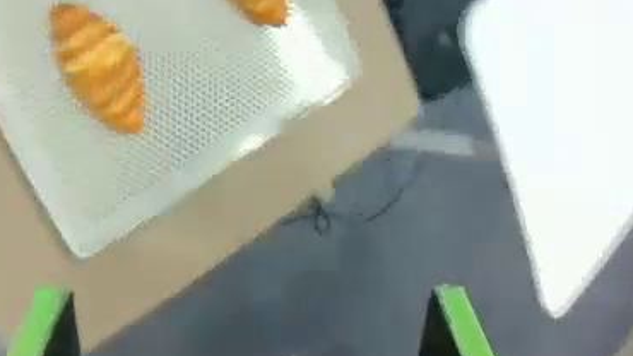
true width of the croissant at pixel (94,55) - 71 mm
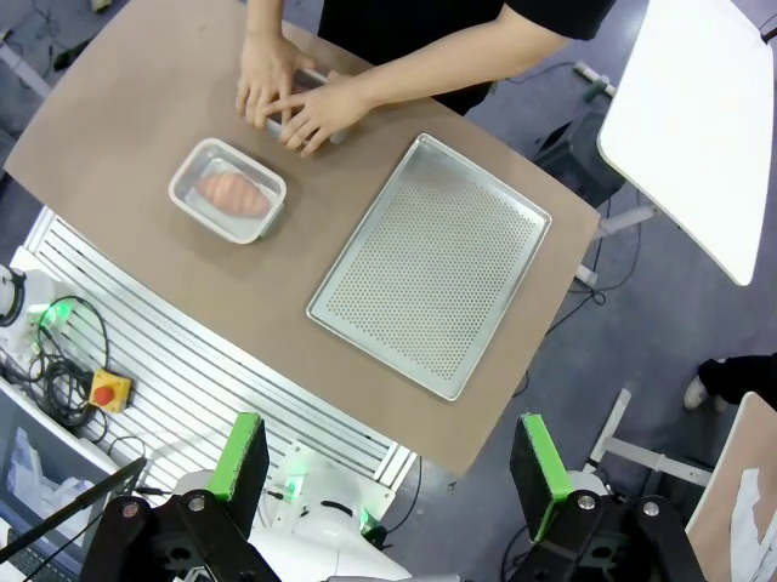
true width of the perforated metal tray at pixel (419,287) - 304 mm
